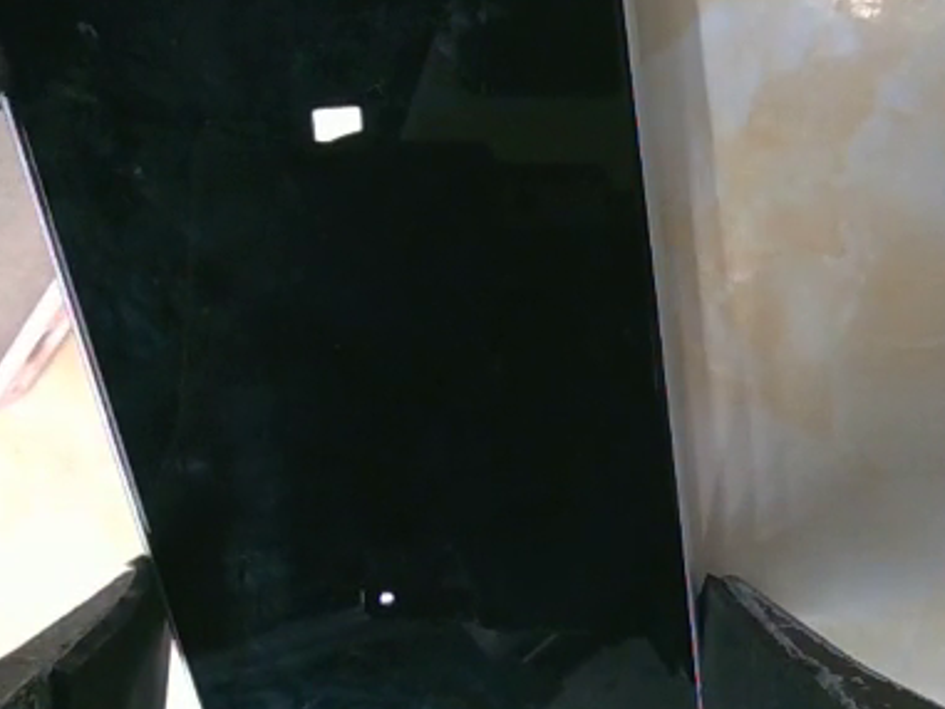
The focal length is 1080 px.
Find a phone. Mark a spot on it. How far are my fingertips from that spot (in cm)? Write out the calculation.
Where the fingertips would meet: at (443, 599), depth ≈ 14.9 cm
Phone: at (313, 23), depth ≈ 11.7 cm
Forward = object depth - fingertip depth = 11.7 - 14.9 = -3.2 cm
Right of the fingertips ≈ -1.3 cm
Down from the fingertips ≈ -6.7 cm
Distance = √(forward² + right² + down²) = √((-3.2)² + (-1.3)² + (-6.7)²) = 7.5 cm
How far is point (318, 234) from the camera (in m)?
0.126
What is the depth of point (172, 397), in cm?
13.4
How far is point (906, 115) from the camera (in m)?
0.113
